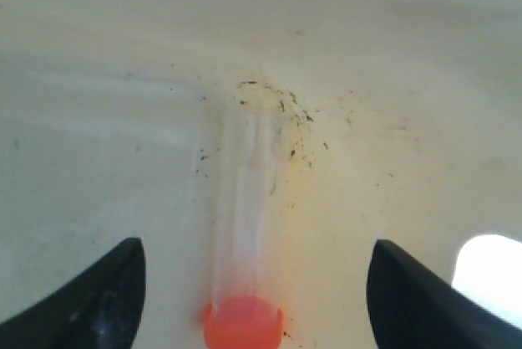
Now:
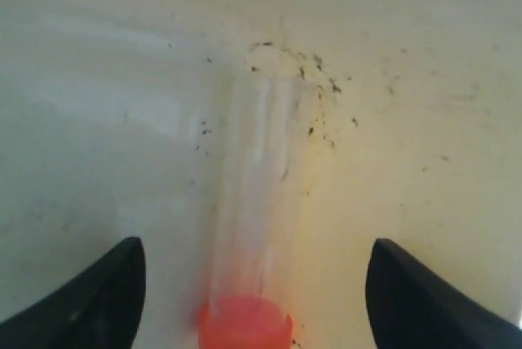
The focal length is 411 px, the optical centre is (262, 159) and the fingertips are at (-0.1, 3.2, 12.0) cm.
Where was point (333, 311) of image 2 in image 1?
[316, 305]
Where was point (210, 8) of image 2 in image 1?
[203, 57]
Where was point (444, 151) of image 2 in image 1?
[390, 170]
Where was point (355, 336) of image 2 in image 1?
[335, 326]
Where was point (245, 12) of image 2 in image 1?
[232, 59]
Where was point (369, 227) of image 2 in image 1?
[342, 233]
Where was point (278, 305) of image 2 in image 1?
[270, 302]
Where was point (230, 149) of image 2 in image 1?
[225, 171]
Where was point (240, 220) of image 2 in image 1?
[236, 231]
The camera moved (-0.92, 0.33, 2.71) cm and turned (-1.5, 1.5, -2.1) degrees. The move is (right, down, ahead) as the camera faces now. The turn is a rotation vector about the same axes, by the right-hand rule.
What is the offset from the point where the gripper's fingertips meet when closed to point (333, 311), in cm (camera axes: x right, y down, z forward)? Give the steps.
In image 1: (316, 305)
Lens distortion: small
With the camera's turn undone = (316, 305) rotated by (1.5, -1.5, 2.1) degrees = (300, 294)
Parallax in x = 300 - 333 = -33 px
Pixels from centre = 300 - 262 = 38 px
Depth = (focal length * move right - pixels from centre * move ahead) / parallax = (411 * (-0.92) - 38 * 2.71) / (-33) = (-378.12 - 102.98) / (-33) = -481.1 / (-33) = 14.6 cm
Right of the camera = (x - centre x) * depth / focal length = (333 - 262) * 14.6 / 411 = 2.5 cm
Down from the camera = (y - centre y) * depth / focal length = (311 - 159) * 14.6 / 411 = 5.4 cm
From the fingertips = (right, down, depth) - fingertips = (2.5, 5.4, 14.6) - (-0.1, 3.2, 12.0) = (2.6, 2.2, 2.6) cm
Between the fingers? no
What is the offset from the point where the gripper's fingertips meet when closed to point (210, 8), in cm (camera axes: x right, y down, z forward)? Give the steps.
In image 1: (203, 57)
Lens distortion: small
With the camera's turn undone = (203, 57) rotated by (1.5, -1.5, 2.1) degrees = (196, 43)
Parallax in y = 43 - 8 = 35 px
Pixels from centre = 43 - 159 = -116 px
Depth = (focal length * move down - pixels from centre * move ahead) / parallax = (411 * 0.33 - (-116) * 2.71) / 35 = (135.63 - (-314.36)) / 35 = 449.99 / 35 = 12.9 cm
Right of the camera = (x - centre x) * depth / focal length = (210 - 262) * 12.9 / 411 = -1.6 cm
Down from the camera = (y - centre y) * depth / focal length = (8 - 159) * 12.9 / 411 = -4.7 cm
From the fingertips = (right, down, depth) - fingertips = (-1.6, -4.7, 12.9) - (-0.1, 3.2, 12.0) = (-1.5, -7.9, 0.9) cm
Between the fingers? no
